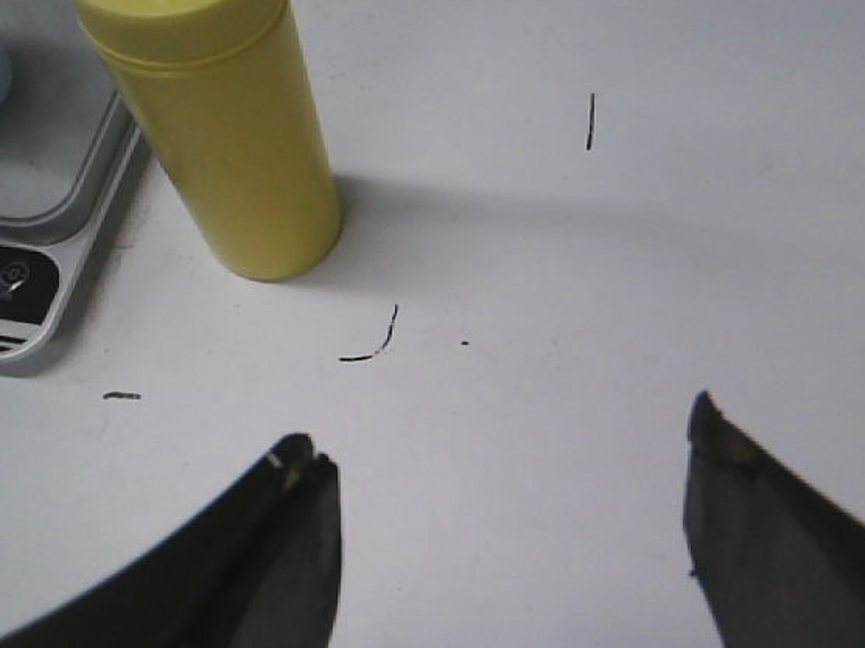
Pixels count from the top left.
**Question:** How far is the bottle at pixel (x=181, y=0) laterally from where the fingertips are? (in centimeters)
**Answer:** left by 9.2 cm

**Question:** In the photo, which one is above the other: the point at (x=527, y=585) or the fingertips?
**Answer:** the fingertips

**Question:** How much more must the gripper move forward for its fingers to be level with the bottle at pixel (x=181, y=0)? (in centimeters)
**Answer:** 13.2 cm

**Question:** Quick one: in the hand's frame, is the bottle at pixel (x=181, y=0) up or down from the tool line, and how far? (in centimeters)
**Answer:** up by 6.7 cm

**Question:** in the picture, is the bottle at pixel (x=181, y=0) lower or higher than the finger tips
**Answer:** higher

